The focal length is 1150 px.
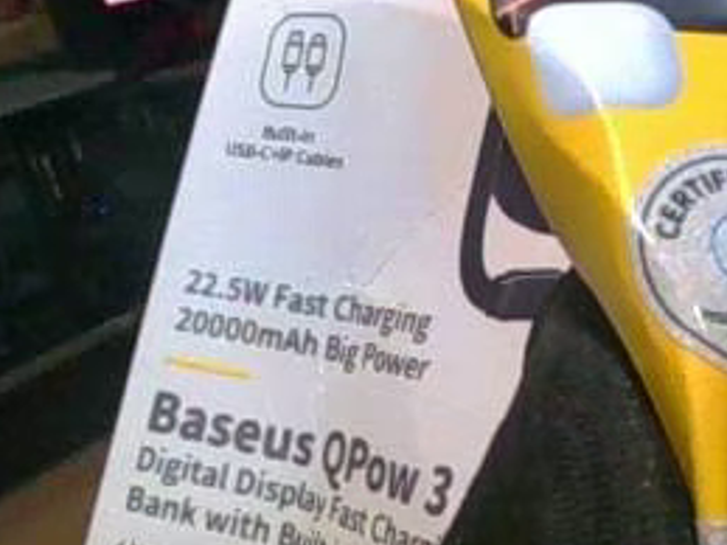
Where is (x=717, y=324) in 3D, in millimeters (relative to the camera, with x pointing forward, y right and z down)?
(69, 22, 3)

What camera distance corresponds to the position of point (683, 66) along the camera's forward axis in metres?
0.08

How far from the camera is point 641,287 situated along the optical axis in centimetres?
7.1

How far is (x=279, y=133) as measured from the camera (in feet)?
0.47

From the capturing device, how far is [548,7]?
8.2 centimetres

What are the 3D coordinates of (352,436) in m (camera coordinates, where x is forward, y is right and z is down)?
(0.131, -0.001, 0.018)

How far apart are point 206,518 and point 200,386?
16 mm

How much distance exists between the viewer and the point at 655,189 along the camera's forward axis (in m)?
0.07

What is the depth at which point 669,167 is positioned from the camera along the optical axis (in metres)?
0.07

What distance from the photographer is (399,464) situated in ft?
0.41

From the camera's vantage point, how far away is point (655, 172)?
0.238ft

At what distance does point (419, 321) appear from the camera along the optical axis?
126 mm

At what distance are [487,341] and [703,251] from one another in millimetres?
50

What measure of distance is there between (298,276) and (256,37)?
31mm

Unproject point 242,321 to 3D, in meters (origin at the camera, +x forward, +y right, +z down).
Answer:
(0.145, -0.014, 0.006)

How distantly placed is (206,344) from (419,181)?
36 mm

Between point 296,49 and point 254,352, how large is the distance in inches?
1.47
